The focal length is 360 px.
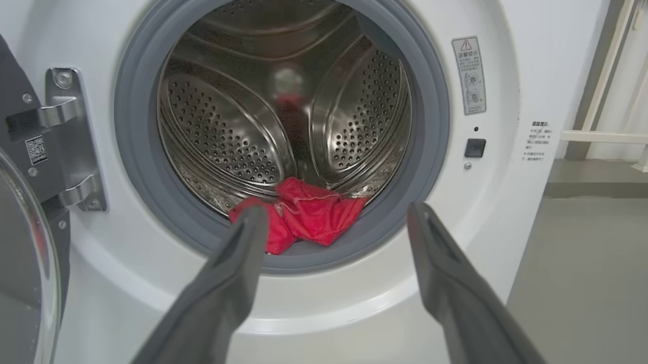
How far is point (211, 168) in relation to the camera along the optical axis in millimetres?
716

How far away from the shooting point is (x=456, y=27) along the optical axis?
328 mm

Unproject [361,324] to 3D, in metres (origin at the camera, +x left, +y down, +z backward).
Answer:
(-0.047, 0.178, -0.463)

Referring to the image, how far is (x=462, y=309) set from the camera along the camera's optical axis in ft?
0.23

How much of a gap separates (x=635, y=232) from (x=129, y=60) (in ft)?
4.71

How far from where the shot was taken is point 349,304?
0.47 meters

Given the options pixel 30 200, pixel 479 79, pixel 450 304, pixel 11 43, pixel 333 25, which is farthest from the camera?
pixel 333 25

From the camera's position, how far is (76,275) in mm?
383

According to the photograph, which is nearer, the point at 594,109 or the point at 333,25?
the point at 333,25

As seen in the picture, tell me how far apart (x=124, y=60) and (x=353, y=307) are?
371 millimetres

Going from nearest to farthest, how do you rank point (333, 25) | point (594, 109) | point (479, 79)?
point (479, 79)
point (333, 25)
point (594, 109)

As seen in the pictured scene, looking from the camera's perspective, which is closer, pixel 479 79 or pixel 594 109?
pixel 479 79

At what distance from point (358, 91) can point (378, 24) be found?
1.135 feet

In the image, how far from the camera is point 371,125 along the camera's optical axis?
2.401ft

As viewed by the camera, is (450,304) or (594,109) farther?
(594,109)

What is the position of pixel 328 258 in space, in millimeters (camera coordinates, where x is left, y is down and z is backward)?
(-6, 91, -437)

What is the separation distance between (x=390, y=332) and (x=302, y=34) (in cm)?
48.5

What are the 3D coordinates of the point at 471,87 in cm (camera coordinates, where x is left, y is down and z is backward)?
(-15.3, -9.8, -35.8)

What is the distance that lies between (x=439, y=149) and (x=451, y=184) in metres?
0.05

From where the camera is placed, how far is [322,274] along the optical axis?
1.469 feet

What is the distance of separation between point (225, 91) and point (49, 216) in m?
0.41

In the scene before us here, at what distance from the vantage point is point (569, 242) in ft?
3.42

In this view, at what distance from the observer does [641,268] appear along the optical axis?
0.93m
